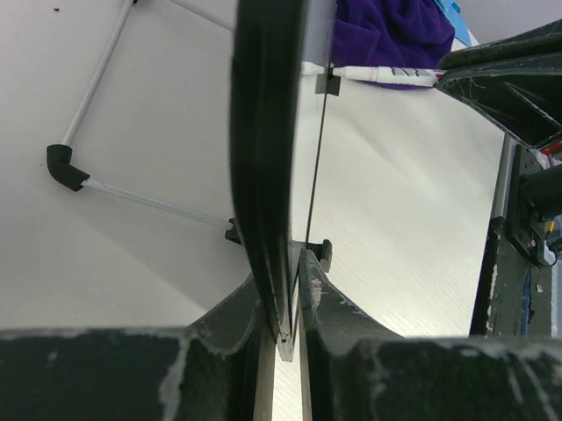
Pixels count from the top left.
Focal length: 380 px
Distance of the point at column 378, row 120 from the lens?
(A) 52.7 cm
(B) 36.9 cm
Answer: B
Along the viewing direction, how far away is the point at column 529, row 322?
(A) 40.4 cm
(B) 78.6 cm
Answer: A
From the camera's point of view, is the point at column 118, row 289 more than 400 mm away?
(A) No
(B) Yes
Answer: A
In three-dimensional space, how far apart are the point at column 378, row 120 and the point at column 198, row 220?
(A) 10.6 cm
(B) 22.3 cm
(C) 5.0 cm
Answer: B
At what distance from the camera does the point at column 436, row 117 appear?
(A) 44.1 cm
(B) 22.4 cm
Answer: A
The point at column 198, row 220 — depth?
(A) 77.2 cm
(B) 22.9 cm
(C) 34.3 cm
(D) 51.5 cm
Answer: B
